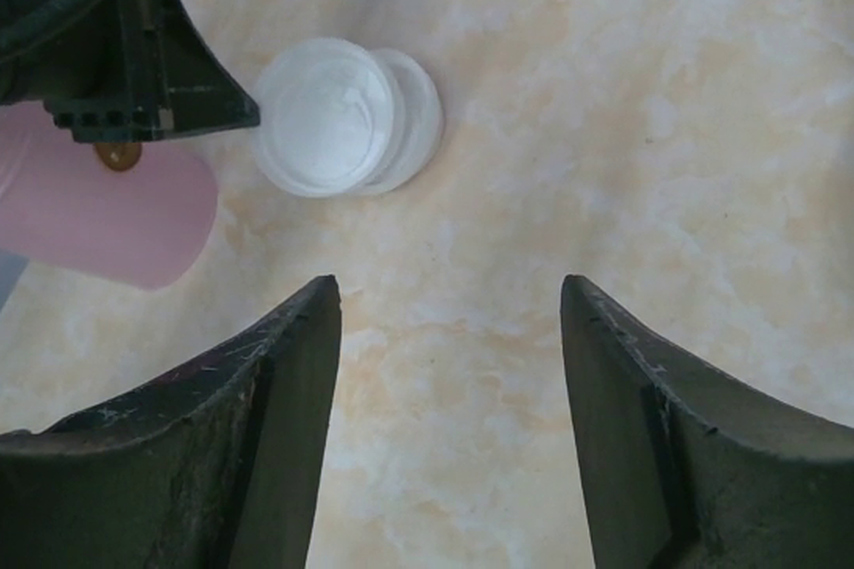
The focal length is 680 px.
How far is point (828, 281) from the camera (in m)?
0.30
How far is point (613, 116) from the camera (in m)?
0.37
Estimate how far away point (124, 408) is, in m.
0.08
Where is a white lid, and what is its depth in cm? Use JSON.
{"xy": [328, 91], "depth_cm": 40.3}
